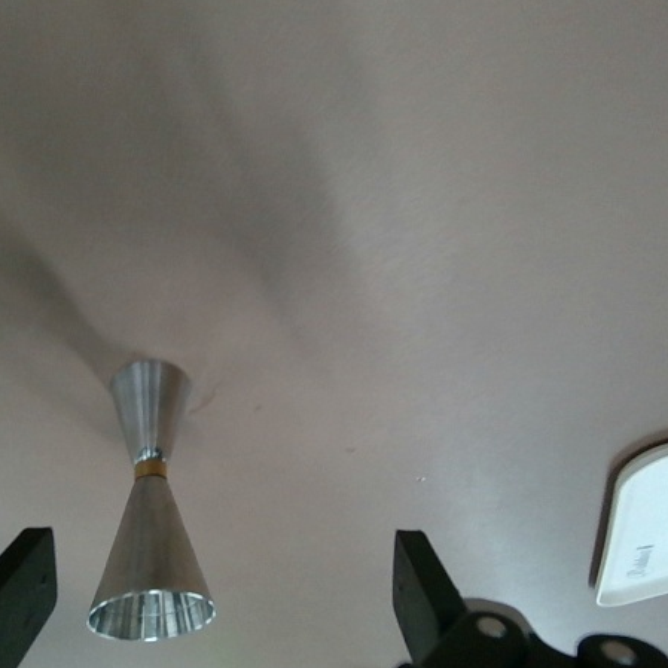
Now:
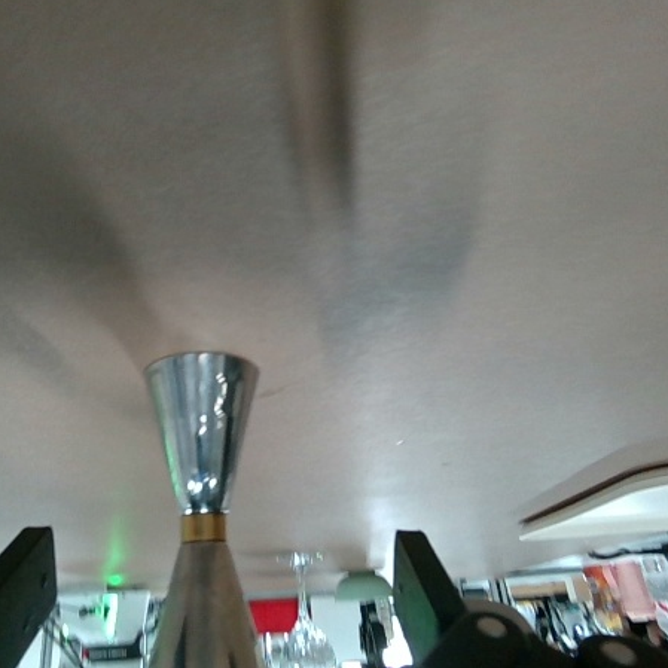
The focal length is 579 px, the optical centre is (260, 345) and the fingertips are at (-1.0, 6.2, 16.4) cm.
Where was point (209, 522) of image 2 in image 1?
[153, 461]
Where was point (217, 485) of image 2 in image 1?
[158, 437]
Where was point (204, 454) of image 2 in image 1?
[149, 420]
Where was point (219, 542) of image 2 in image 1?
[160, 477]
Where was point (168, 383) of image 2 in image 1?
[124, 380]
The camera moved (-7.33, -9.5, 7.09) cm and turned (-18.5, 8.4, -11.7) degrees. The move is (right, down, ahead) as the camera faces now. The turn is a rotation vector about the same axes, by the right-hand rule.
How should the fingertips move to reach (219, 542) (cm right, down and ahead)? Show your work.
Same point in image 1: (160, 477)
Lens distortion: small
Without the rotation = (160, 477) rotated by (18.5, -8.4, 11.7) degrees = (65, 258)
Disparity in y = 258 − 542 = -284 px
Pixels from centre = 258 − 345 = -87 px
Depth = (focal length × move down − pixels from centre × move ahead) / disparity = (579 × (-9.5) − (-87) × 7.09) / (-284) = (-5500.5 − (-616.83)) / (-284) = -4883.67 / (-284) = 17.2 cm
Right of the camera = (x − centre x) × depth / focal length = (219 − 260) × 17.2 / 579 = -1.2 cm
Down from the camera = (y − centre y) × depth / focal length = (542 − 345) × 17.2 / 579 = 5.9 cm
From the fingertips = (right, down, depth) − fingertips = (-1.2, 5.9, 17.2) − (-1.0, 6.2, 16.4) = (-0.2, -0.3, 0.8) cm
Between the fingers? maybe
